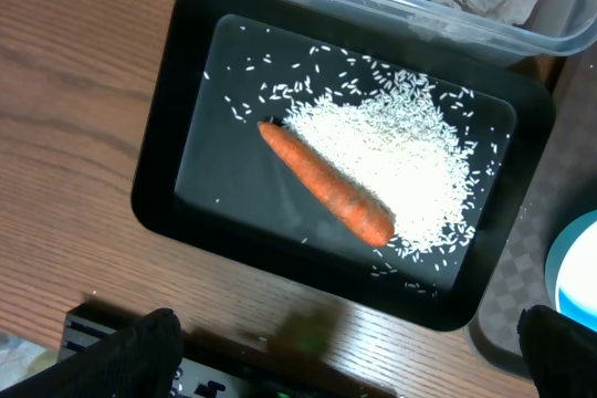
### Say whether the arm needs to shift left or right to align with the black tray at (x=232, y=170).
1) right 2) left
2

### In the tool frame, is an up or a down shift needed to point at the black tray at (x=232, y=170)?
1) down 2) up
1

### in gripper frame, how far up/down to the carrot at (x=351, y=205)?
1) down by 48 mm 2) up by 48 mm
1

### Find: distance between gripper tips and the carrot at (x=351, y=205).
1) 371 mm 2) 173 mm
2

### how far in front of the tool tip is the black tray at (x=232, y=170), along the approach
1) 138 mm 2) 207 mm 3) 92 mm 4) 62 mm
2

